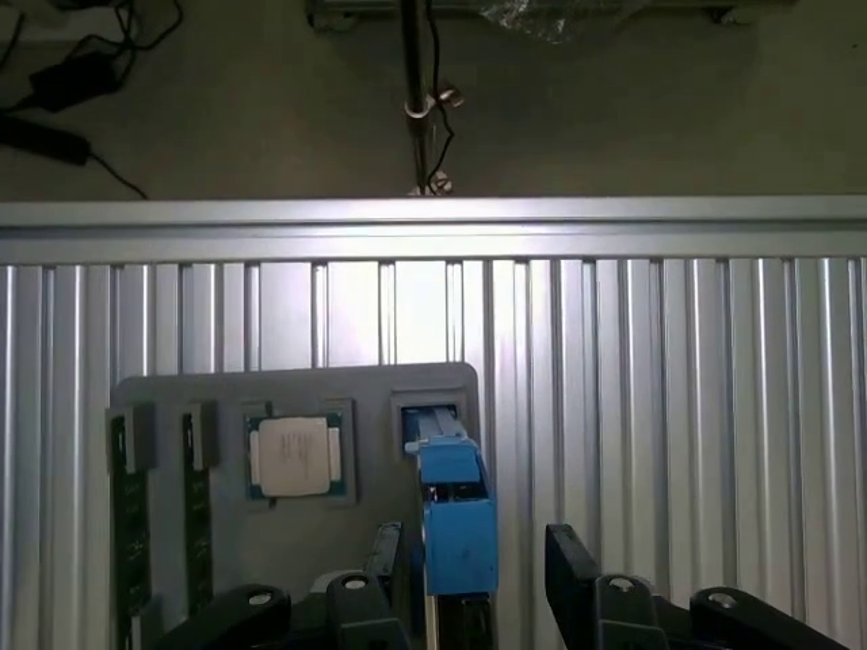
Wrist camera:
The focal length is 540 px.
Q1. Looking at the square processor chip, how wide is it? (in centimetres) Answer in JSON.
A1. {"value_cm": 4.9}

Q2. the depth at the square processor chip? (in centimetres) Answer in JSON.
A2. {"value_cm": 28.4}

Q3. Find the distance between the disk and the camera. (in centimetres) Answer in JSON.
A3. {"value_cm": 14.8}

